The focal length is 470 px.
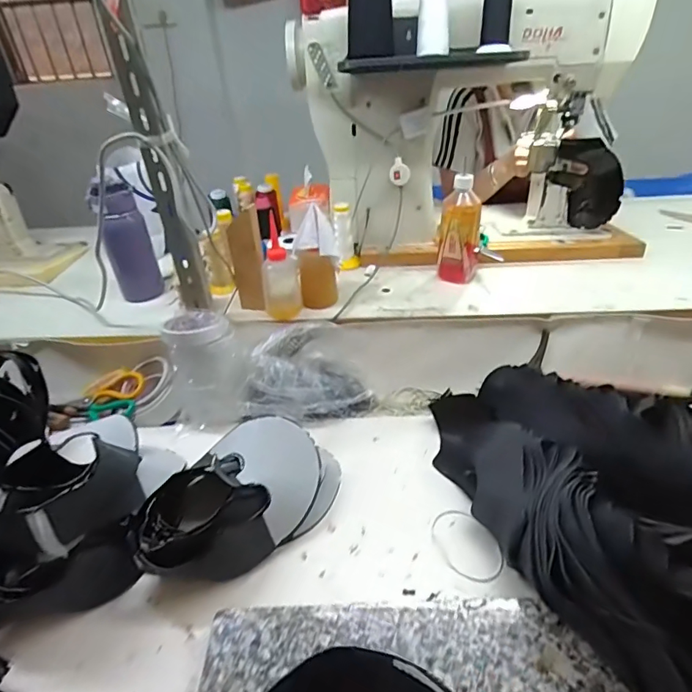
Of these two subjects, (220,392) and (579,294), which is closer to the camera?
(220,392)

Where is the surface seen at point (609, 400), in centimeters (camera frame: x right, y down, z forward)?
(32.8, 6.8, 58.7)

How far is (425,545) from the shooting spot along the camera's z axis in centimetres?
55.1

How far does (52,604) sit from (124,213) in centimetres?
61.5

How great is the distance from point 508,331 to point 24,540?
69.6cm

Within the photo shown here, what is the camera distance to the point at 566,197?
3.174ft

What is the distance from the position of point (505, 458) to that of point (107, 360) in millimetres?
685

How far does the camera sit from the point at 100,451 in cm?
50.0

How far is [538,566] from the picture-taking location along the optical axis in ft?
1.455

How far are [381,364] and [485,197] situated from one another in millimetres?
642

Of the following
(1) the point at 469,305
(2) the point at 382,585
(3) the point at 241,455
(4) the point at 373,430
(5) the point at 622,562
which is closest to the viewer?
(5) the point at 622,562

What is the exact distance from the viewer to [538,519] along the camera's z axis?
18.81 inches

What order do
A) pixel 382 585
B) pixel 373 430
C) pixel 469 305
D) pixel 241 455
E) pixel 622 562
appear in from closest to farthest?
pixel 622 562 → pixel 382 585 → pixel 241 455 → pixel 373 430 → pixel 469 305

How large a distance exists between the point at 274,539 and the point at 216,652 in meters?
0.125

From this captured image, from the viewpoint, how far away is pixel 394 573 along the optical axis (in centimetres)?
52.4

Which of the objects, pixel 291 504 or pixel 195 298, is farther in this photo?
pixel 195 298

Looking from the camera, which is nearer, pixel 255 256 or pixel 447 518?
pixel 447 518

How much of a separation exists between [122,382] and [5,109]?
66.3 cm

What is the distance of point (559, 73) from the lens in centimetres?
82.4

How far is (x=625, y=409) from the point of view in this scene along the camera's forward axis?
574mm

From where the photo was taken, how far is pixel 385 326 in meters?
0.768

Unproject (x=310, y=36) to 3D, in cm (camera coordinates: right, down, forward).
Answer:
(-6.1, -52.7, 80.5)

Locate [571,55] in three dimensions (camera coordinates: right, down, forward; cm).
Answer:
(38.5, -49.6, 80.5)
